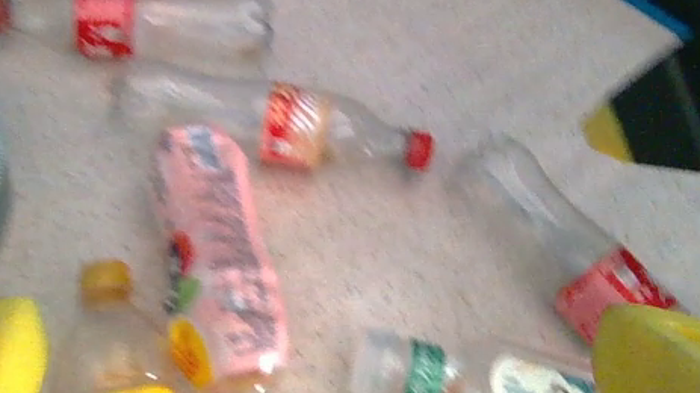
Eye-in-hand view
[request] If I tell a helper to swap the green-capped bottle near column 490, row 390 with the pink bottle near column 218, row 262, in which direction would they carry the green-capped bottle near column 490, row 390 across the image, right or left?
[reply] left
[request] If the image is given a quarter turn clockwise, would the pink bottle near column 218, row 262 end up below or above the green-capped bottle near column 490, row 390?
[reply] above
